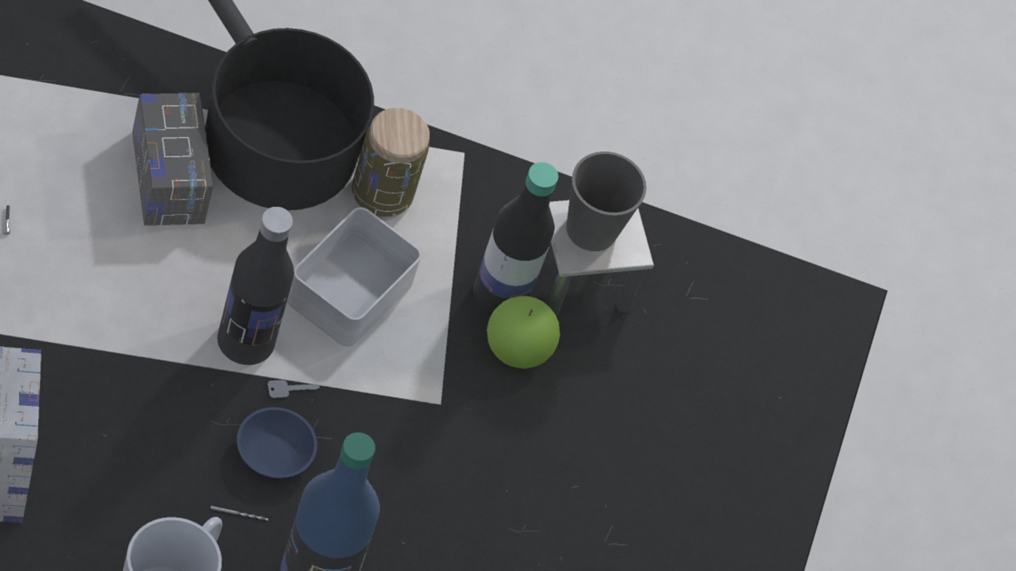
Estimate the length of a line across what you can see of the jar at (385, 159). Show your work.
Actual size: about 6.6 cm
Edges: (360, 152), (421, 171)
Size in the image = sqrt((421 - 360)^2 + (171 - 152)^2) = 64 px
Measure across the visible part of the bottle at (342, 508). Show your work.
Actual size: about 7.6 cm
Edges: (301, 496), (377, 518)
Size in the image = sqrt((377 - 301)^2 + (518 - 496)^2) = 79 px
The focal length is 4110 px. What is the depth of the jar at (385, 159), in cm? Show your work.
Distance = focal length * actual size / size in the image = 4110 * 6.6 / 64 = 423.8 cm
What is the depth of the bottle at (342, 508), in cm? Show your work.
Distance = focal length * actual size / size in the image = 4110 * 7.6 / 79 = 395.4 cm
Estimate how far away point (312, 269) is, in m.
4.27
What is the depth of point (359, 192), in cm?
431.3
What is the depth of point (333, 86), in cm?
437.2
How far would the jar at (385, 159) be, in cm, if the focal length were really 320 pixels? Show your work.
Distance = focal length * actual size / size in the image = 320 * 6.6 / 64 = 33.0 cm
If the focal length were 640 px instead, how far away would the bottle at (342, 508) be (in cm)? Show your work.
Distance = focal length * actual size / size in the image = 640 * 7.6 / 79 = 61.6 cm
